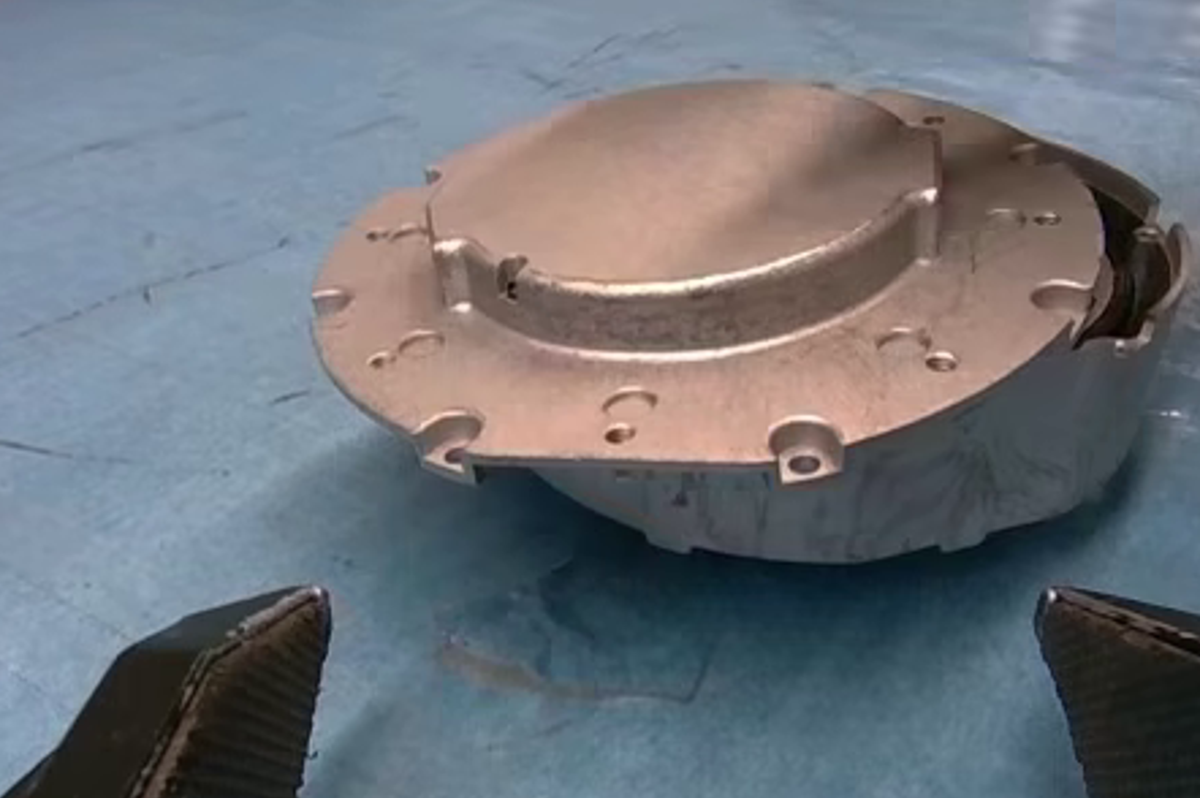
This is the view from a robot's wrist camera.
In the real world, the longest dimension of the motor housing near (921, 465) is about 102 millimetres.
The lid near (677, 264) sits 113 millimetres from the camera.
